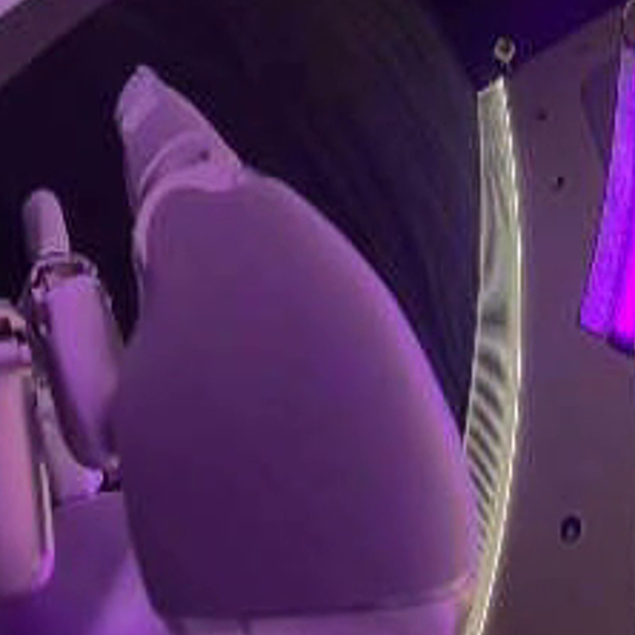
Can you tell how far the spot at pixel (441,316) is from the camera? Answer in feet. Just the number.
5.1
What's the distance from my viewpoint to the spot at pixel (450,155)? Answer in feet. Just the number.
6.4
At what distance from the camera does the spot at pixel (433,313) appear? Answer in feet. Just the number.
4.9
Tell me the distance from the camera to the spot at pixel (447,167). Answer in feet. Just the number.
6.2
Is the spot at pixel (433,307) farther from the camera than the spot at pixel (461,233)? Reply YES or NO.
NO
